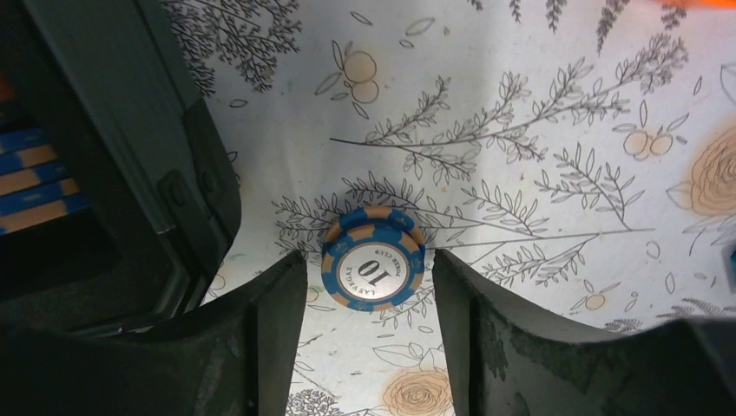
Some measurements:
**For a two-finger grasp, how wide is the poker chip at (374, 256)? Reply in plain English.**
3.8 cm wide.

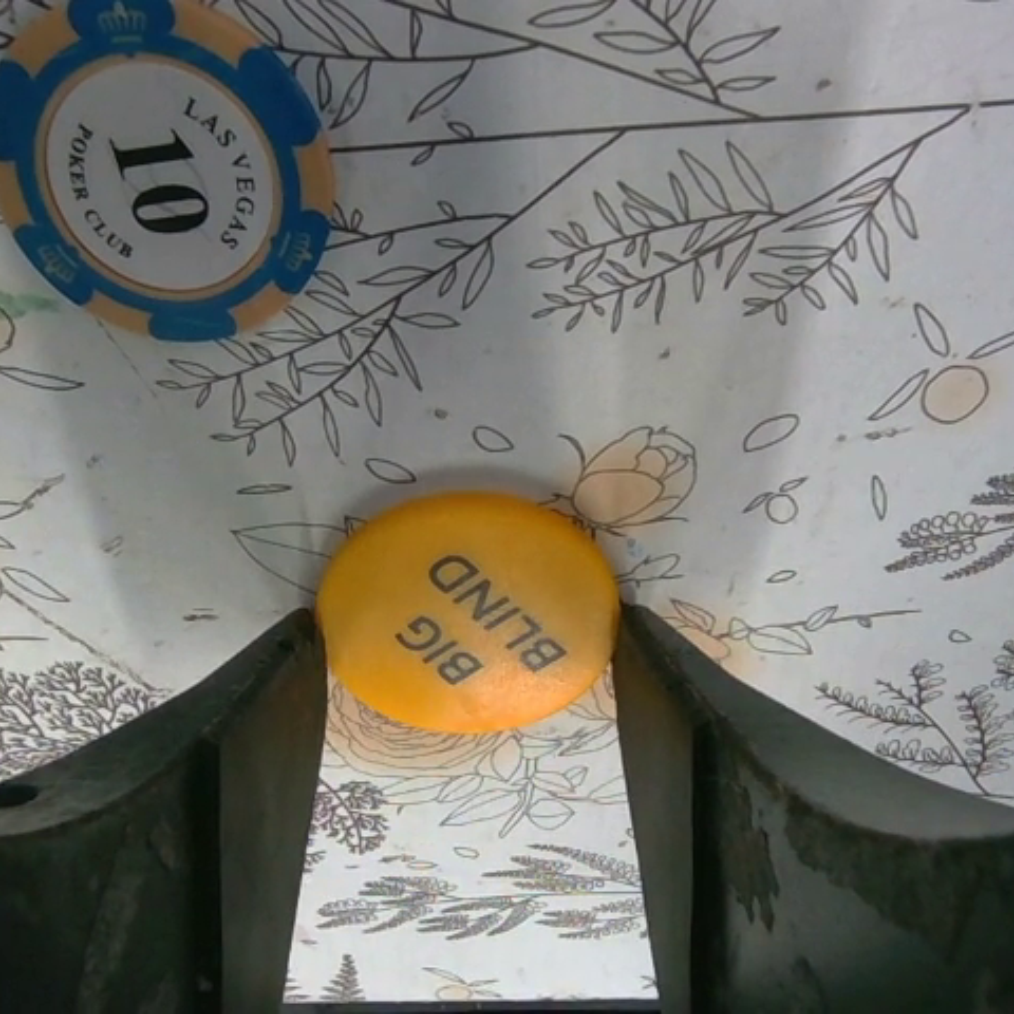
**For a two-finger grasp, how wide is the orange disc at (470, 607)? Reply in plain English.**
4.7 cm wide.

